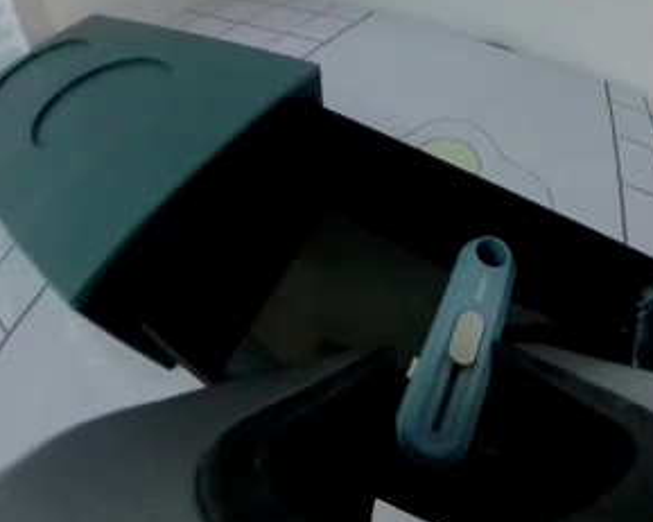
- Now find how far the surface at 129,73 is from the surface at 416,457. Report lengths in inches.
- 8.2 inches.
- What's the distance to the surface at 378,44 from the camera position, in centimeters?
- 29.0 centimeters.
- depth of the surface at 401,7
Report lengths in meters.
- 0.326 meters.
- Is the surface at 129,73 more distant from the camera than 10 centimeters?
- Yes.
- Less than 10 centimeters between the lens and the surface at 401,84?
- No.
